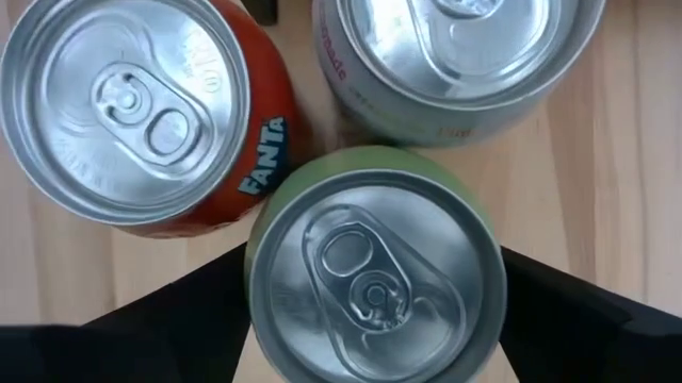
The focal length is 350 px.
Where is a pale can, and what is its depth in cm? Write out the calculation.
Position in the image: (469, 64)
Opposite edges: (324, 73), (563, 73)
Apparent span = 563 - 324 = 239 px
Real span: about 5.6 cm
Distance from the camera = focal length * real span / apparent span = 350 * 5.6 / 239 = 8.2 cm
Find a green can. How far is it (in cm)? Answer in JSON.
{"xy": [373, 267], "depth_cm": 7.7}
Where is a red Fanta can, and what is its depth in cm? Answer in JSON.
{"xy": [129, 106], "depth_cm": 6.8}
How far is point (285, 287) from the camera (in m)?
0.078
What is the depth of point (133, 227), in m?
0.074
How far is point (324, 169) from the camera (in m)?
0.079
